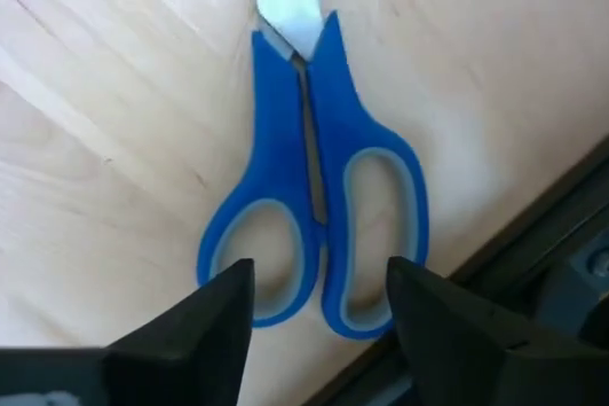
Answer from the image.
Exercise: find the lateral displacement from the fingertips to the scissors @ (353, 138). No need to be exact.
Taken left-right from the claw, the scissors @ (353, 138) is located 1 cm to the right.
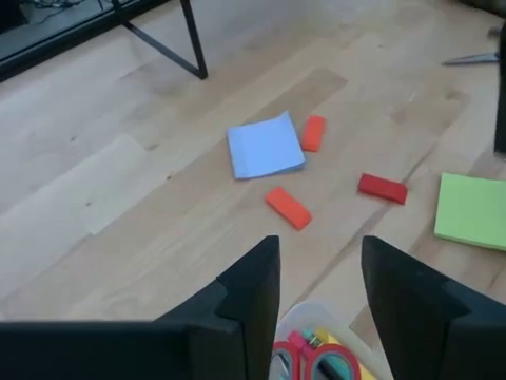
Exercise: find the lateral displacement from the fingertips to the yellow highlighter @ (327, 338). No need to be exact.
Taken left-right from the claw, the yellow highlighter @ (327, 338) is located 2 cm to the right.
